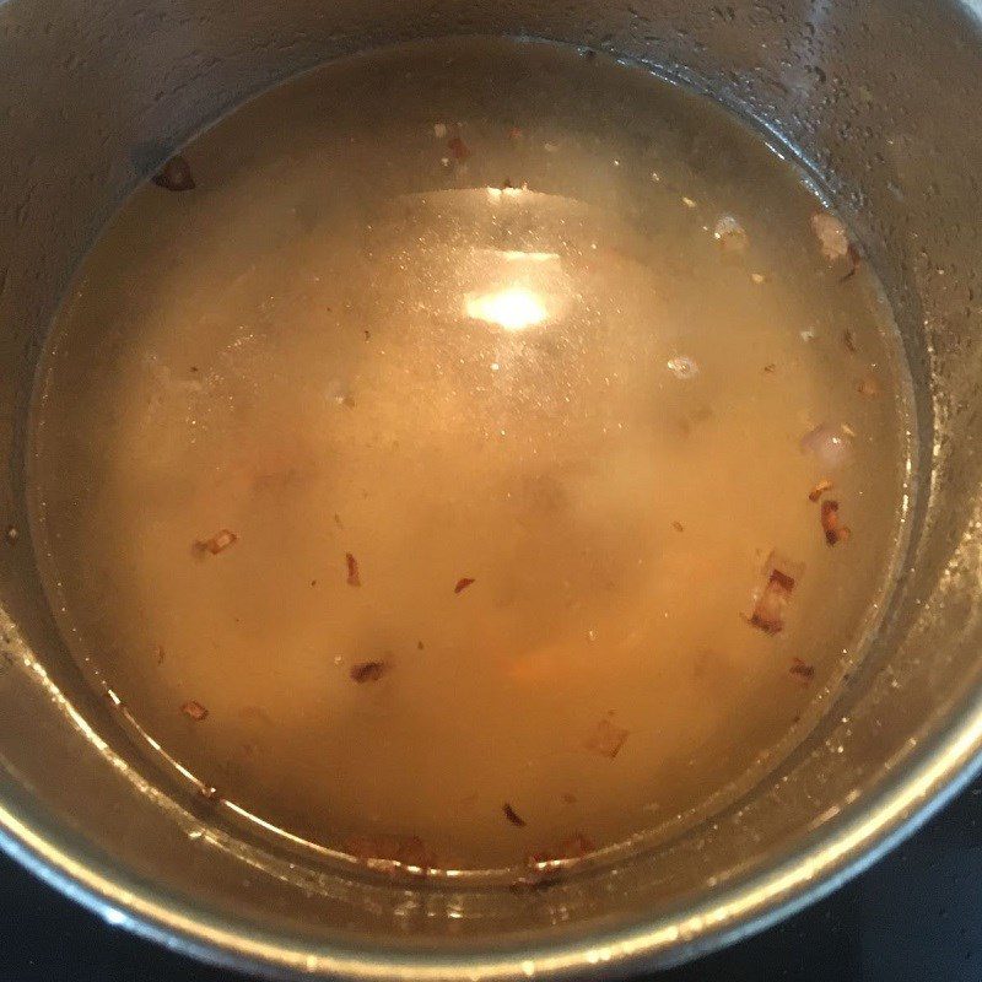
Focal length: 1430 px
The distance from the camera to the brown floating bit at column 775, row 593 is 11in.
